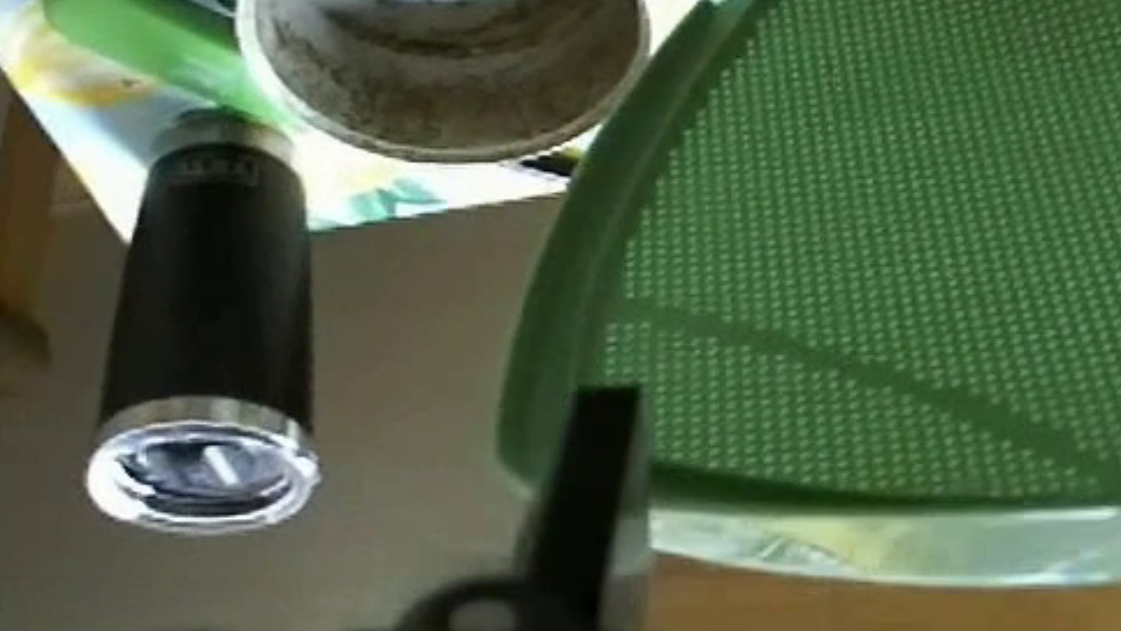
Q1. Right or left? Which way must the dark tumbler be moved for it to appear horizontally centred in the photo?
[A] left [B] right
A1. [B]

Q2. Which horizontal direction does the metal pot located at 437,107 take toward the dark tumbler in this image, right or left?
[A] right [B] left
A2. [B]

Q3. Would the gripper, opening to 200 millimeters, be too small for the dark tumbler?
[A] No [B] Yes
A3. [A]

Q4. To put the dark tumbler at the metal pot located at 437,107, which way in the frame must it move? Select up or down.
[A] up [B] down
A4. [A]

